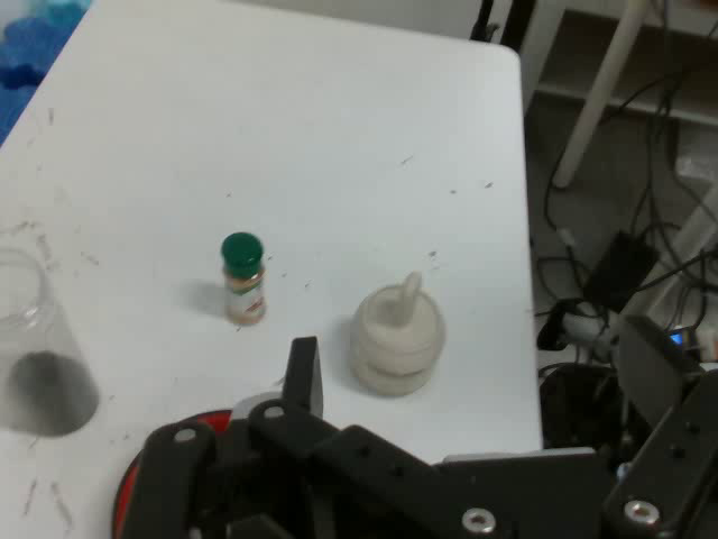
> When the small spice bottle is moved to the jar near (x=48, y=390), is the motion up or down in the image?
down
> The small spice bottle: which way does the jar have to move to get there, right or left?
right
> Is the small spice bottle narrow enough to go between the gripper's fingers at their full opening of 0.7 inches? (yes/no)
no
